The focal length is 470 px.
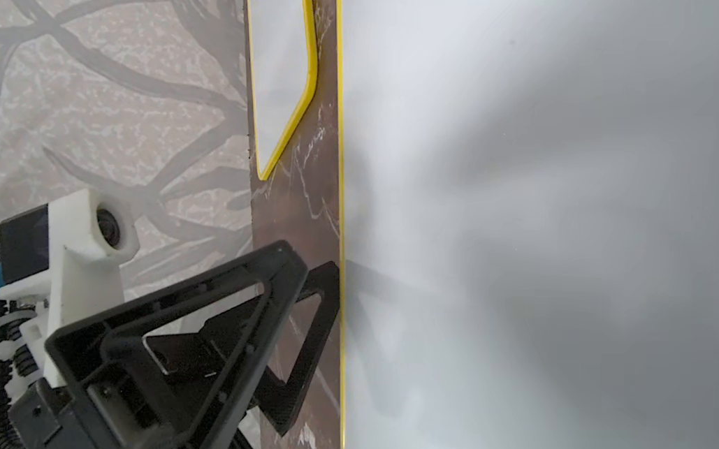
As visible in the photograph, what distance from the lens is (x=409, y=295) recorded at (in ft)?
0.589

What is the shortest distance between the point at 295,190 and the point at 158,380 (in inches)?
8.03

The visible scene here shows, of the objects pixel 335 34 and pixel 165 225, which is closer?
pixel 335 34

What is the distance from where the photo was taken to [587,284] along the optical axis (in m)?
0.102

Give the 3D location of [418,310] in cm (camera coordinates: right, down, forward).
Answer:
(2.2, 2.8, 17.4)

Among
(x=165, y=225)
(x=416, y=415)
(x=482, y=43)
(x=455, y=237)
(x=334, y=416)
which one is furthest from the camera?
(x=165, y=225)

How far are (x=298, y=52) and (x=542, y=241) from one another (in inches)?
9.67

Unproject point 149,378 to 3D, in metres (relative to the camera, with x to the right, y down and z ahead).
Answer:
(-0.067, 0.045, 0.160)

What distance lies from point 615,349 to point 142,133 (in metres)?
0.599

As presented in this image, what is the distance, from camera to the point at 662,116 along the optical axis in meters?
0.082

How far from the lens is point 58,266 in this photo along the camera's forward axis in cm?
20.8

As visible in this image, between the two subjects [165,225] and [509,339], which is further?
[165,225]

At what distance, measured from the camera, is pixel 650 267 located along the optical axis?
0.286 feet

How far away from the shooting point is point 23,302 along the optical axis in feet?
0.715

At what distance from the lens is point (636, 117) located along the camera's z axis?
0.087 metres

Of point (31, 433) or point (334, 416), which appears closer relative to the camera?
point (31, 433)

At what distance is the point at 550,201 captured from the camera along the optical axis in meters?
0.110

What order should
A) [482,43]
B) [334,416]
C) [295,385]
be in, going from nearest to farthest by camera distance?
[482,43], [295,385], [334,416]

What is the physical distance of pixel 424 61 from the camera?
0.514 ft

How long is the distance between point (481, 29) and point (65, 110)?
0.581 meters

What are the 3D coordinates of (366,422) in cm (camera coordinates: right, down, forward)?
(0.4, 8.5, 23.0)

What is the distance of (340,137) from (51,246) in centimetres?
13.7

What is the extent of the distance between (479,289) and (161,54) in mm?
587
